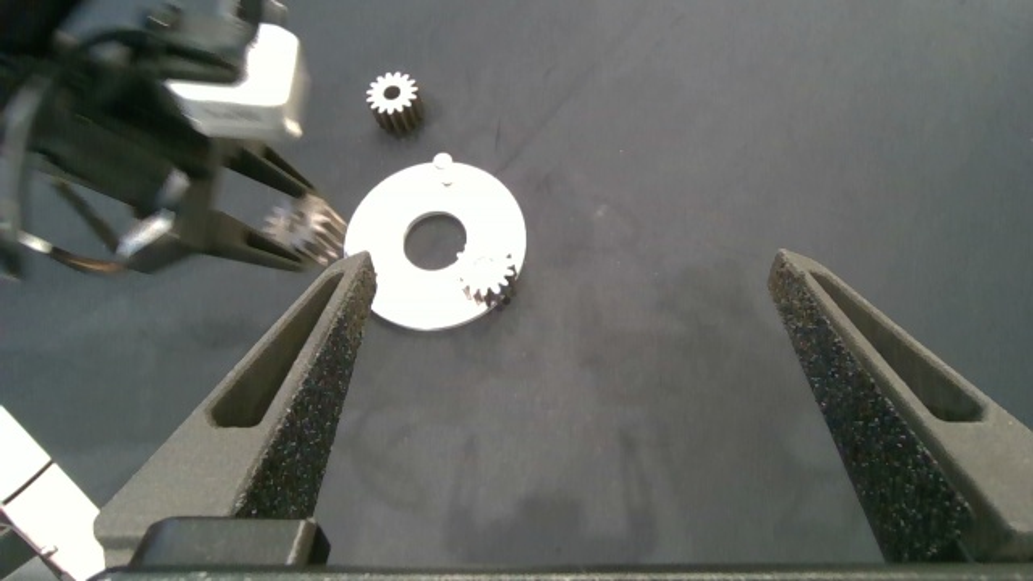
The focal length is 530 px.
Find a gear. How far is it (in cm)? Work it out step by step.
Location: (393, 99)
Endpoints: (383, 76), (410, 130)
Size in the image = √((410 - 383)² + (130 - 76)²) = 60 px
Actual size ≈ 4.9 cm
Depth = focal length · actual size / size in the image = 530 · 4.9 / 60 = 43.3 cm
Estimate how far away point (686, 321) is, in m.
0.373
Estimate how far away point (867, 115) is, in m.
0.423
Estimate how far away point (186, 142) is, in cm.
23.2
